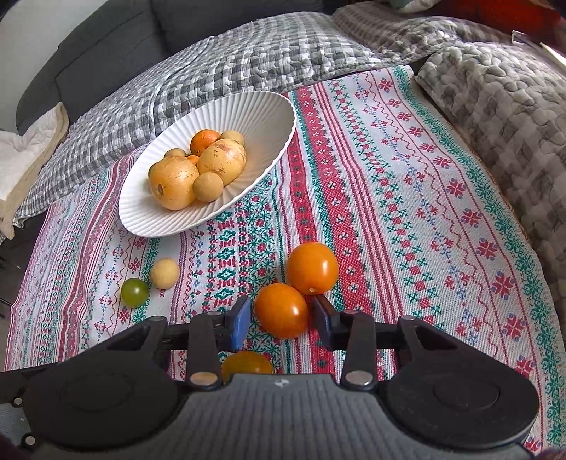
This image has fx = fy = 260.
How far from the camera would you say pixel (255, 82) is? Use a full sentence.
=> The estimated depth of pixel (255, 82) from the camera is 12.7 inches.
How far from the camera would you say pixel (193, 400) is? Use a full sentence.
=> The estimated depth of pixel (193, 400) from the camera is 1.9 inches.
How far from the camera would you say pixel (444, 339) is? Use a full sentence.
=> The estimated depth of pixel (444, 339) from the camera is 2.7 inches.
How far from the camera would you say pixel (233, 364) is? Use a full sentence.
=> The estimated depth of pixel (233, 364) from the camera is 5.5 inches.
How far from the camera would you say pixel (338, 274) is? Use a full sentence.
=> The estimated depth of pixel (338, 274) from the camera is 6.8 inches.
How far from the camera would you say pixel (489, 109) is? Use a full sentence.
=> The estimated depth of pixel (489, 109) from the camera is 6.5 inches.
